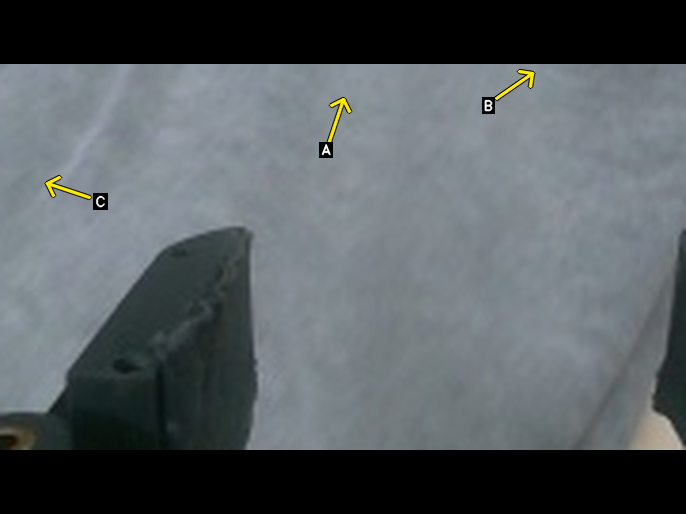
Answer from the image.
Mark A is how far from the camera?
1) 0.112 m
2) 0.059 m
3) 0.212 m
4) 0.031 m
3) 0.212 m

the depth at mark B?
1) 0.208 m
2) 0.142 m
1) 0.208 m

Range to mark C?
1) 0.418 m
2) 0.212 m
2) 0.212 m

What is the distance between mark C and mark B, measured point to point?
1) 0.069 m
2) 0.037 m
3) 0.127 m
3) 0.127 m

